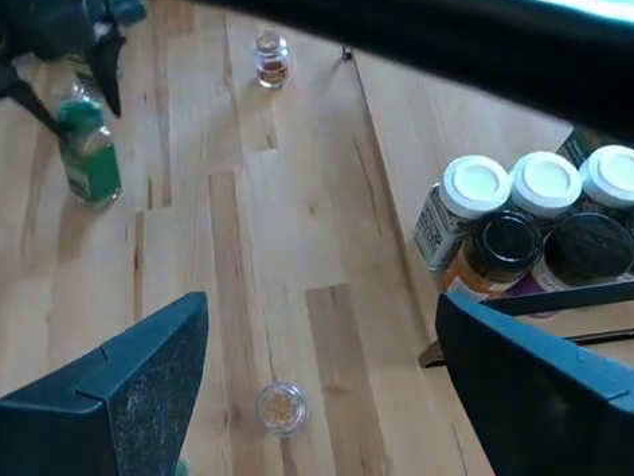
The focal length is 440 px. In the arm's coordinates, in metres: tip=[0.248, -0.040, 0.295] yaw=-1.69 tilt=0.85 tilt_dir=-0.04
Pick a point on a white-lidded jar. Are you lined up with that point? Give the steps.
White-lidded jar: at (619, 174)
Spot straight below the gripper: (326, 420)
Error right in the picture ~ 0.202 m
Error up in the picture ~ 0.139 m
Picture right, in the arm's axes = (cos(yaw), sin(yaw)) = (cos(-1.69), sin(-1.69)) = (-0.119, -0.993)
Picture up, in the arm's axes = (-sin(yaw), cos(yaw)) = (0.993, -0.119)
Move = error right * picture right + error up * picture up = 0.202 * (-0.119, -0.993) + 0.139 * (0.993, -0.119) = (0.114, -0.217) m
New position = tip + move = (0.248, -0.040) + (0.114, -0.217) = (0.362, -0.257) m
Distance to move = sqrt(0.114**2 + (-0.217)**2) = 0.245 m
Lined up (within 0.02 m)? 0.245 >= 0.02, so no
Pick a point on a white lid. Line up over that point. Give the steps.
White lid: at (477, 180)
Spot straight below the gripper: (326, 420)
Error right in the picture ~ 0.109 m
Error up in the picture ~ 0.139 m
Picture right, in the arm's axes = (cos(yaw), sin(yaw)) = (cos(-1.69), sin(-1.69)) = (-0.119, -0.993)
Picture up, in the arm's axes = (-sin(yaw), cos(yaw)) = (0.993, -0.119)
Move = error right * picture right + error up * picture up = 0.109 * (-0.119, -0.993) + 0.139 * (0.993, -0.119) = (0.125, -0.125) m
New position = tip + move = (0.248, -0.040) + (0.125, -0.125) = (0.373, -0.165) m
Distance to move = sqrt(0.125**2 + (-0.125)**2) = 0.177 m
Lined up before moving (within 0.02 m)? 0.177 >= 0.02, so no
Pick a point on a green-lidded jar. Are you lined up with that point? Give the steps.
Green-lidded jar: at (89, 153)
Spot straight below the gripper: (326, 420)
Error right in the picture ~ -0.226 m
Error up in the picture ~ 0.237 m
Picture right, in the arm's axes = (cos(yaw), sin(yaw)) = (cos(-1.69), sin(-1.69)) = (-0.119, -0.993)
Picture up, in the arm's axes = (-sin(yaw), cos(yaw)) = (0.993, -0.119)
Move = error right * picture right + error up * picture up = -0.226 * (-0.119, -0.993) + 0.237 * (0.993, -0.119) = (0.262, 0.196) m
New position = tip + move = (0.248, -0.040) + (0.262, 0.196) = (0.510, 0.156) m
Distance to move = sqrt(0.262**2 + 0.196**2) = 0.327 m
Lined up (within 0.02 m)? 0.327 >= 0.02, so no
